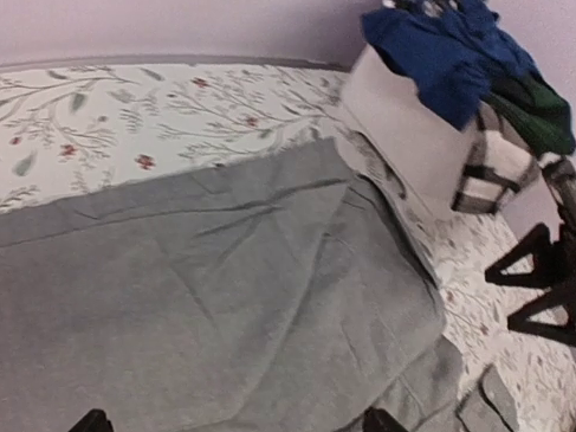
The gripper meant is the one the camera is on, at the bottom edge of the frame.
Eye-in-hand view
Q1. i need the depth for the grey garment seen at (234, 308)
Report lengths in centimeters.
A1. 31.6 cm.

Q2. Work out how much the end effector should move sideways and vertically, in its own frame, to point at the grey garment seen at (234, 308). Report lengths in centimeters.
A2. Left: 0.2 cm / down: 10.7 cm.

